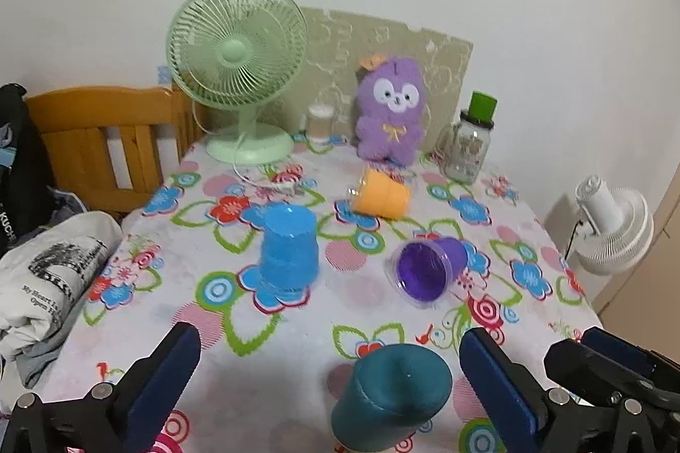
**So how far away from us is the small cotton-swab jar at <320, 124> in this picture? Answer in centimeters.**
62.4 centimeters

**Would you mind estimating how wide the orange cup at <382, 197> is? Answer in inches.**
3.3 inches

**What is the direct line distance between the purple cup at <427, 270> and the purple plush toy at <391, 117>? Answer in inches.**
12.7 inches

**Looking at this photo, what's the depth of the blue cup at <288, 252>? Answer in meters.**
0.305 meters

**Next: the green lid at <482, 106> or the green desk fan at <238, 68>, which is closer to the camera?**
the green desk fan

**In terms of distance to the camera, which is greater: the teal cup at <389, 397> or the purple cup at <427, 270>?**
the purple cup

